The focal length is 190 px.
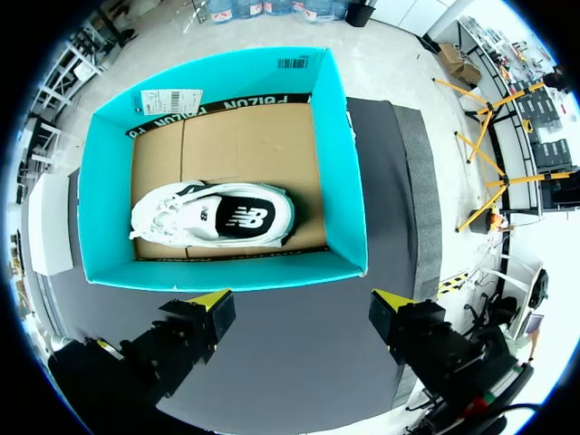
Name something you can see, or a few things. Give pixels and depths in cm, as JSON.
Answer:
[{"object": "shoebox", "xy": [349, 181], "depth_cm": 19.5}]

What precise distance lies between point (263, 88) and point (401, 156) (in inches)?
11.85

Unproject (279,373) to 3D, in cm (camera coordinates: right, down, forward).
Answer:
(-5.2, 33.9, 32.7)

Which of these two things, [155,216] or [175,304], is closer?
[175,304]

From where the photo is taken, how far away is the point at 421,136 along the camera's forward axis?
0.357 m

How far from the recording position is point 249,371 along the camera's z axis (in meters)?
0.319

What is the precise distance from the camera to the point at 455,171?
1223 millimetres

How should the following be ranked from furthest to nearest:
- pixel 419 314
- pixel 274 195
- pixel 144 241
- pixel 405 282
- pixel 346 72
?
1. pixel 346 72
2. pixel 405 282
3. pixel 144 241
4. pixel 274 195
5. pixel 419 314

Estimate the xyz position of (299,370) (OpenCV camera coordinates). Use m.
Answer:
(-0.008, 0.328, 0.332)

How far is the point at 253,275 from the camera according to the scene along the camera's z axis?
19.9 centimetres

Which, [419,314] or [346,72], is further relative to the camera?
[346,72]

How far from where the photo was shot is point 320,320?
333 millimetres

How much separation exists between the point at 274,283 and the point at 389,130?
0.372m

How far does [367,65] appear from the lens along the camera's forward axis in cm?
112.6

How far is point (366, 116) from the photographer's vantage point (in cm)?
33.5

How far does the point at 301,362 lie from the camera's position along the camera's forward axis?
1.088 ft

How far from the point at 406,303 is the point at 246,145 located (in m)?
0.324

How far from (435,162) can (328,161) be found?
1436 mm
